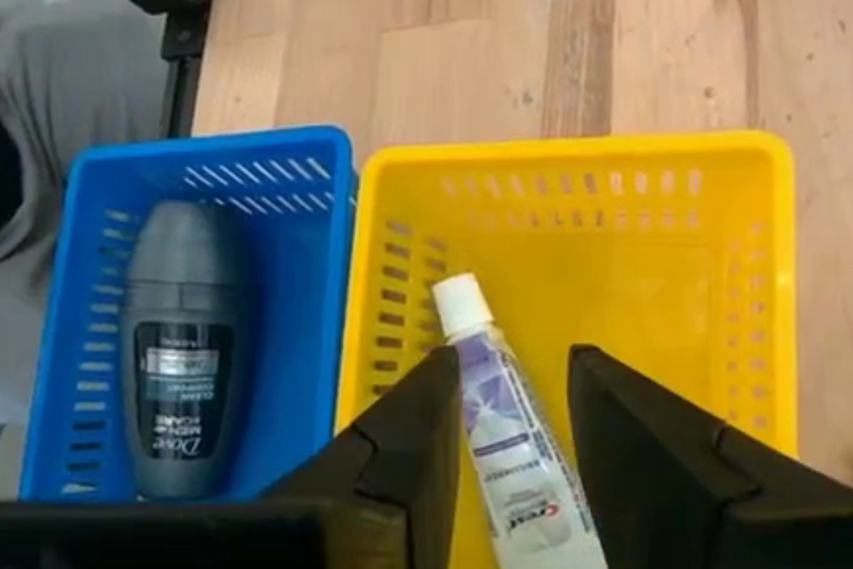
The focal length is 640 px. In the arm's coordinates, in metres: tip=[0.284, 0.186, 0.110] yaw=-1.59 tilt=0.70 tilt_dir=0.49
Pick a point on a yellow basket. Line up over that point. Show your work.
Yellow basket: pixel (618, 232)
Going straight down, the gripper lands at: (609, 394)
Error right in the picture ≈ 0.008 m
Error up in the picture ≈ 0.049 m
Picture right, in the arm's axes = (cos(yaw), sin(yaw)) = (cos(-1.59), sin(-1.59)) = (-0.019, -1.000)
Picture up, in the arm's axes = (-sin(yaw), cos(yaw)) = (1.000, -0.019)
Move = error right * picture right + error up * picture up = 0.008 * (-0.019, -1.000) + 0.049 * (1.000, -0.019) = (0.049, -0.009) m
Goal = tip + move = (0.284, 0.186) + (0.049, -0.009) = (0.333, 0.177) m
Length of the move = sqrt(0.049^2 + (-0.009)^2) = 0.050 m
Lined up to begin with (within 0.02 m)? 0.050 >= 0.02, so no
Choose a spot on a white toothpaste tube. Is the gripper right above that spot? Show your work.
White toothpaste tube: pixel (546, 536)
Going straight down, the gripper lands at: (609, 394)
Error right in the picture ≈ -0.019 m
Error up in the picture ≈ -0.042 m
Picture right, in the arm's axes = (cos(yaw), sin(yaw)) = (cos(-1.59), sin(-1.59)) = (-0.019, -1.000)
Picture up, in the arm's axes = (-sin(yaw), cos(yaw)) = (1.000, -0.019)
Move = error right * picture right + error up * picture up = -0.019 * (-0.019, -1.000) + (-0.042) * (1.000, -0.019) = (-0.042, 0.020) m
Goal = tip + move = (0.284, 0.186) + (-0.042, 0.020) = (0.242, 0.206) m
Length of the move = sqrt((-0.042)^2 + 0.020^2) = 0.047 m
Lined up (within 0.02 m)? 0.047 >= 0.02, so no
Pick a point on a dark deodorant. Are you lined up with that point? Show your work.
Dark deodorant: pixel (187, 316)
Going straight down, the gripper lands at: (609, 394)
Error right in the picture ≈ -0.134 m
Error up in the picture ≈ 0.025 m
Picture right, in the arm's axes = (cos(yaw), sin(yaw)) = (cos(-1.59), sin(-1.59)) = (-0.019, -1.000)
Picture up, in the arm's axes = (-sin(yaw), cos(yaw)) = (1.000, -0.019)
Move = error right * picture right + error up * picture up = -0.134 * (-0.019, -1.000) + 0.025 * (1.000, -0.019) = (0.028, 0.134) m
Goal = tip + move = (0.284, 0.186) + (0.028, 0.134) = (0.312, 0.320) m
Length of the move = sqrt(0.028^2 + 0.134^2) = 0.137 m
Lined up (within 0.02 m)? 0.137 >= 0.02, so no
